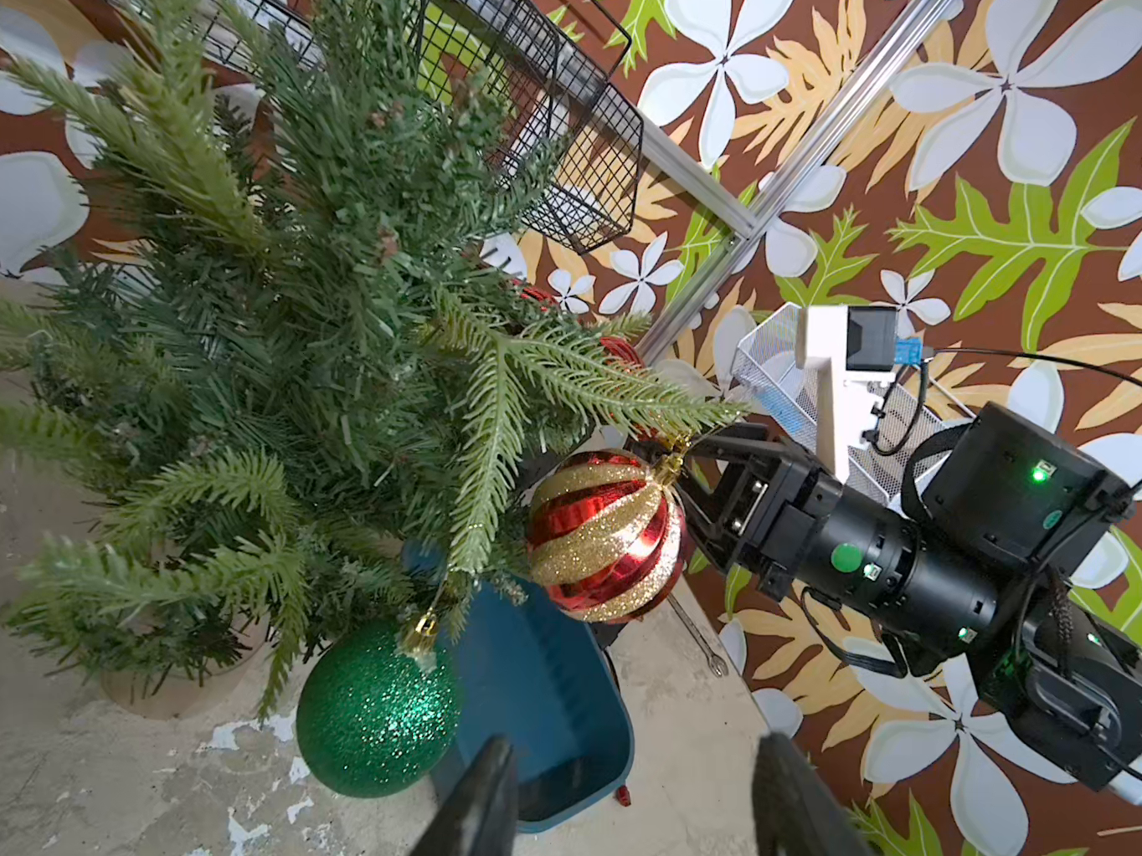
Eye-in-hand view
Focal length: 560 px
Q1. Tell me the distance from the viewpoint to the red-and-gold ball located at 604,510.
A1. 0.234m

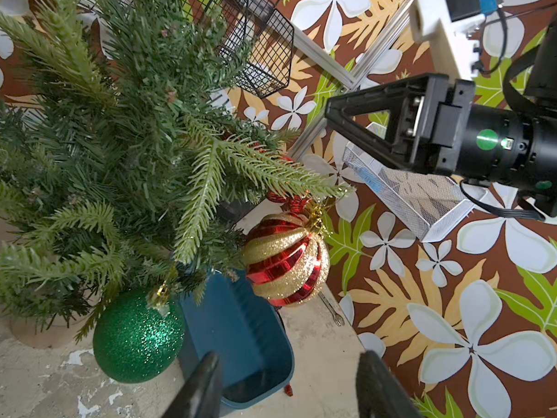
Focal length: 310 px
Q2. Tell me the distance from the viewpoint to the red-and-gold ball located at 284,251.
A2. 0.238m

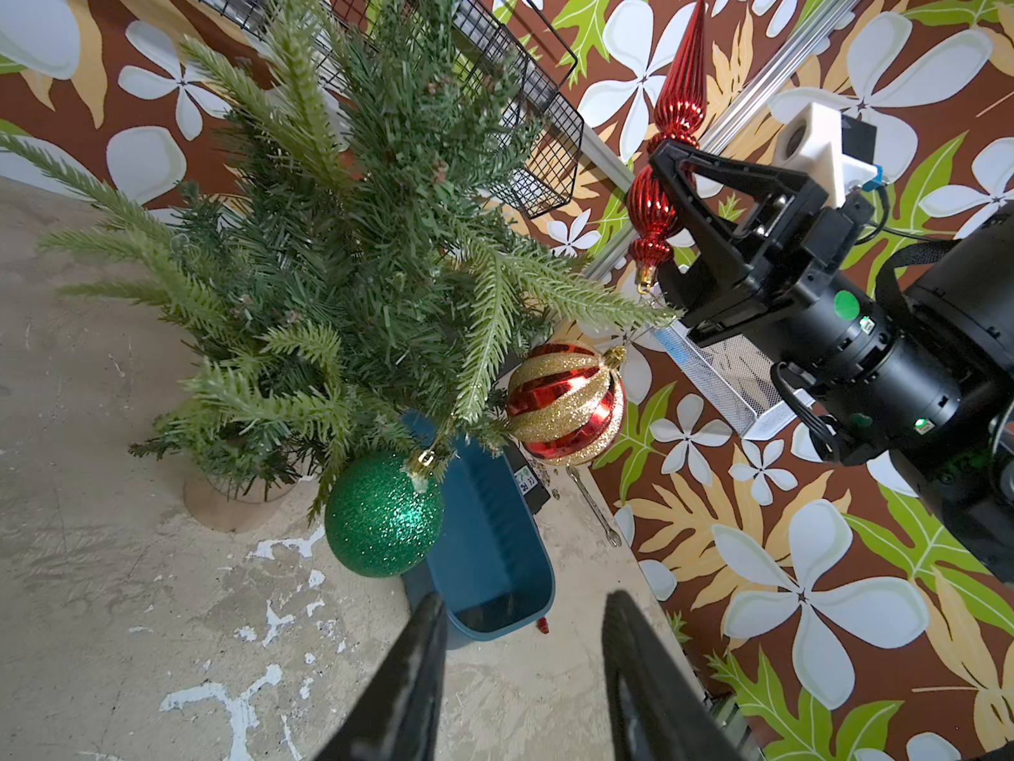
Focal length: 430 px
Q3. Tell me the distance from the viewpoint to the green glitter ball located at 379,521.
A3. 0.193m

